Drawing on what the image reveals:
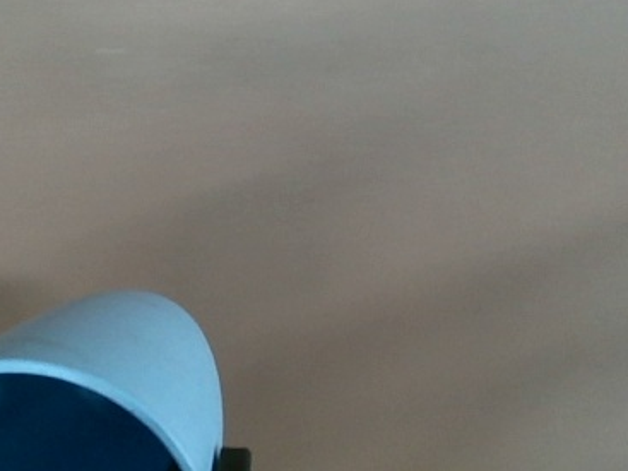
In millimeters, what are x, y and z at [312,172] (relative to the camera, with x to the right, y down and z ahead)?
(-1, -33, 353)

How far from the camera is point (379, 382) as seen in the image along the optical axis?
0.407 meters

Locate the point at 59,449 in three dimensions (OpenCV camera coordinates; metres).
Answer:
(-0.081, 0.068, 0.202)

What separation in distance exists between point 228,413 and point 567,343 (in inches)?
10.76

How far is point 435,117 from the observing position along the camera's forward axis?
1.281 ft

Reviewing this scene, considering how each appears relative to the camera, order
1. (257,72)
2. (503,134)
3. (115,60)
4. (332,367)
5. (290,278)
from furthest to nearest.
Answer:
(503,134)
(332,367)
(290,278)
(257,72)
(115,60)

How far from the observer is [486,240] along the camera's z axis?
433mm

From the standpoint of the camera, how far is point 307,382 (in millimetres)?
377

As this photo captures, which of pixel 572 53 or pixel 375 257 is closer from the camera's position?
pixel 375 257

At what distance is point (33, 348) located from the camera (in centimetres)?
13.3

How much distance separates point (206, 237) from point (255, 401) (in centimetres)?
9.9

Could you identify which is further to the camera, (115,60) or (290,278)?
(290,278)

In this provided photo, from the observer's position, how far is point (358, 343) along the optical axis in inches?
15.44

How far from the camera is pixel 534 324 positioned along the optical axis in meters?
0.475

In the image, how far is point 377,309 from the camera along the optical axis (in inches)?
15.56

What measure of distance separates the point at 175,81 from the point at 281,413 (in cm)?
19.0

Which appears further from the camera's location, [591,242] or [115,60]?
[591,242]

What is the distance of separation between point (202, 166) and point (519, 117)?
0.701 ft

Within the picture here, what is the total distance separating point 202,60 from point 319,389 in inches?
7.63

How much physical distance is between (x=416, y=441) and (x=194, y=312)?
0.190 metres

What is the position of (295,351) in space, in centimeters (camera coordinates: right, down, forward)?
(-1.1, 6.5, 36.9)

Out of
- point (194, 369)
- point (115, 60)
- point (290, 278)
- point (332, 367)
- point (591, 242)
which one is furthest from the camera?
point (591, 242)

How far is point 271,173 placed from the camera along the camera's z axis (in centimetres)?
34.0
